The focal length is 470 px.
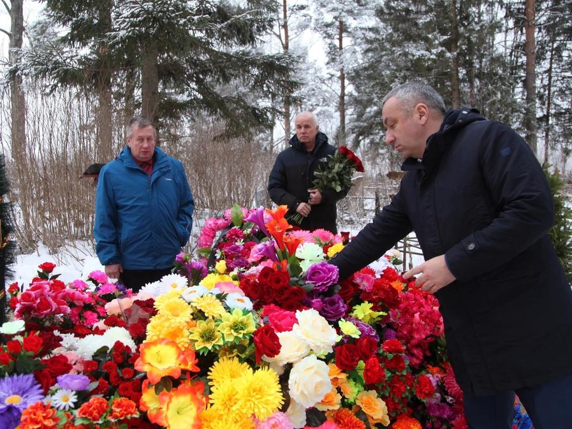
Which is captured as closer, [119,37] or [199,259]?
[199,259]

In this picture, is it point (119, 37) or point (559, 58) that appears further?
point (559, 58)

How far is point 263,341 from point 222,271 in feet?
2.59

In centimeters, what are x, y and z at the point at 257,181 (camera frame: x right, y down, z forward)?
(-61, -70, 995)

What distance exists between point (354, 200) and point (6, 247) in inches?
515

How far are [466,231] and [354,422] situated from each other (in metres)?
0.76

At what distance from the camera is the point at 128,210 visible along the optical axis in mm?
3118

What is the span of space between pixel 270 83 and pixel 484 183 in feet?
30.6

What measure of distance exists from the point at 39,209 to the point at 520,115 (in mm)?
16628

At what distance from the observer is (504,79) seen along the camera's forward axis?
59.5ft

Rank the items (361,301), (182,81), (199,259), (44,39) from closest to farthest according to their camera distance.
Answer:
(361,301) → (199,259) → (182,81) → (44,39)

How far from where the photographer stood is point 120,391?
1.31 m

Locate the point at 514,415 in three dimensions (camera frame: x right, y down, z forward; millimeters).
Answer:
(1046, 927, 2234)

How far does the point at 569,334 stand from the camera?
62.6 inches

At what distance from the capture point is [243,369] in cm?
147

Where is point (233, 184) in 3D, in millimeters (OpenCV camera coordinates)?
(-1046, -588, 9254)

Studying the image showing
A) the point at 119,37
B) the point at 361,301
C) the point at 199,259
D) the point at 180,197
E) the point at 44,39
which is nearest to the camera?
the point at 361,301

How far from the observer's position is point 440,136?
66.4 inches

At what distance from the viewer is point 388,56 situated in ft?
61.3

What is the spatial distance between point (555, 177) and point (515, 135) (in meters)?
4.33

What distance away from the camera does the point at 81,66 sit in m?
8.53

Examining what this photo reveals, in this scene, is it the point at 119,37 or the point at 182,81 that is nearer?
the point at 119,37

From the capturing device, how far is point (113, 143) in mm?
7118
